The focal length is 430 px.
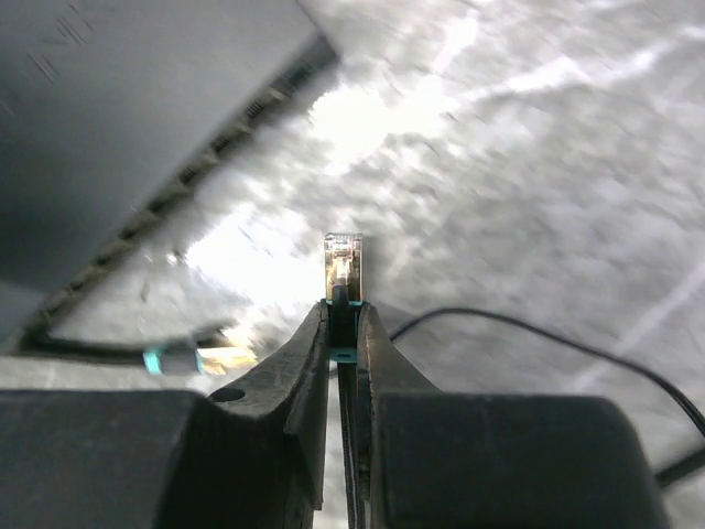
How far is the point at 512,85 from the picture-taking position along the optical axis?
5.19 inches

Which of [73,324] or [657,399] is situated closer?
[657,399]

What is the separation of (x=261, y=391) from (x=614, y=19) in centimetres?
14.0

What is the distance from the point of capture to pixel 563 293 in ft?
0.47

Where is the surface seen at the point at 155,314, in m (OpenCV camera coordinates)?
(-0.077, 0.020, 0.163)

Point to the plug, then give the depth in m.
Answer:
[343, 259], 0.136 m

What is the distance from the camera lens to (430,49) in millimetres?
133

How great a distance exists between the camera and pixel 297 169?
5.72 inches

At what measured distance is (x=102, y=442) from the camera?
0.03m

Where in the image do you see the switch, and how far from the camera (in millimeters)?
[121,99], 123 millimeters

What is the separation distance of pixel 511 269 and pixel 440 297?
0.03 m

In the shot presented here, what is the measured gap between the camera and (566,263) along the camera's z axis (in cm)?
14.0

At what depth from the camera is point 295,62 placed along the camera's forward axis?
0.12 meters

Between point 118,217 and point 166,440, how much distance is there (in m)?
0.12

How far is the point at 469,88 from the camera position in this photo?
134mm

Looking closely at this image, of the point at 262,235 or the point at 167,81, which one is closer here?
the point at 167,81

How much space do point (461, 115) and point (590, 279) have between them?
0.222 feet

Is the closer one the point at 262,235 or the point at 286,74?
the point at 286,74

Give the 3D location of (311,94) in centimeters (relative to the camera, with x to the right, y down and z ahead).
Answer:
(-1.6, -5.4, 14.0)
